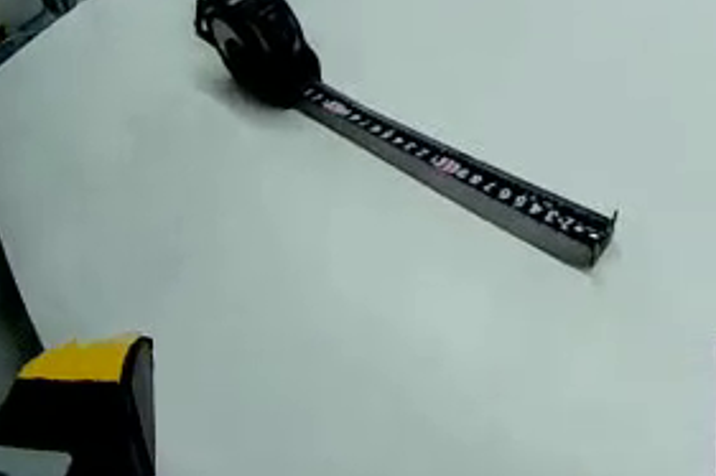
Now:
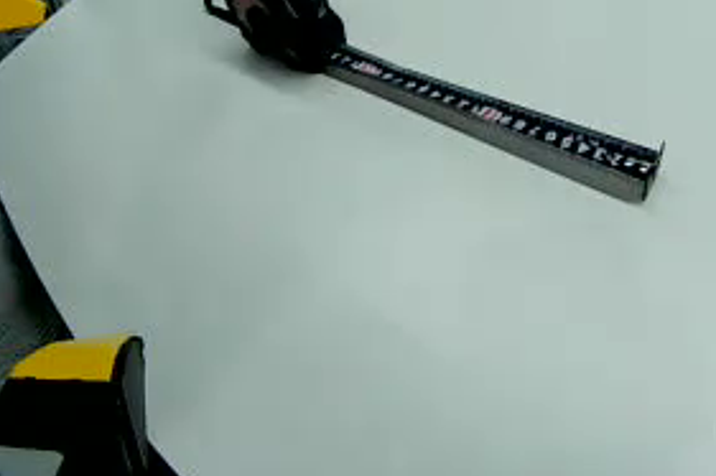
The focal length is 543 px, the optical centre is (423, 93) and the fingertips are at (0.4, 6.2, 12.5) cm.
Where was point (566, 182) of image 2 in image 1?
[518, 242]
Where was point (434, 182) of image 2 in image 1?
[390, 230]
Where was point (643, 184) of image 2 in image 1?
[592, 252]
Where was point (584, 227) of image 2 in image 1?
[533, 289]
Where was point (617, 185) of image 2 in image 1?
[567, 250]
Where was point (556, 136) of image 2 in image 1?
[510, 194]
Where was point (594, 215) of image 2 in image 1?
[543, 278]
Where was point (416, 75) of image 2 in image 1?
[382, 118]
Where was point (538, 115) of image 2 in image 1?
[495, 171]
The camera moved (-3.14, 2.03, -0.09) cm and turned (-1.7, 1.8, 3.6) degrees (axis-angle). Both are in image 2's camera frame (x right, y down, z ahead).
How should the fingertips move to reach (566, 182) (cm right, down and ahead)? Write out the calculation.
Match in image 1: (518, 242)
Lens distortion: small
Corrected for the turn = (518, 242) rotated by (1.7, -1.8, -3.6) degrees = (508, 218)
Shift in x = 508 − 566 = -58 px
Pixels from centre = 508 − 423 = 85 px
Depth = (focal length × move right − pixels from centre × move ahead) / shift = (543 × (-3.14) − 85 × (-0.09)) / (-58) = (-1705.02 − (-7.65)) / (-58) = -1697.37 / (-58) = 29.3 cm
Right of the camera ≈ 8.0 cm
Down from the camera ≈ 5.0 cm
From the fingertips = (right, down, depth) − fingertips = (8.0, 5.0, 29.3) − (0.4, 6.2, 12.5) = (7.6, -1.2, 16.8) cm
Between the fingers? no
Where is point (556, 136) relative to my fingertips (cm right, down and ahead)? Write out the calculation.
Match in image 1: (510, 194)
Lens distortion: small
Corrected for the turn = (510, 194) rotated by (1.7, -1.8, -3.6) degrees = (498, 172)
Shift in x = 498 − 556 = -58 px
Pixels from centre = 498 − 423 = 75 px
Depth = (focal length × move right − pixels from centre × move ahead) / shift = (543 × (-3.14) − 75 × (-0.09)) / (-58) = (-1705.02 − (-6.75)) / (-58) = -1698.27 / (-58) = 29.3 cm
Right of the camera ≈ 7.4 cm
Down from the camera ≈ 2.4 cm
From the fingertips = (right, down, depth) − fingertips = (7.4, 2.4, 29.3) − (0.4, 6.2, 12.5) = (7.0, -3.8, 16.8) cm
Between the fingers? no
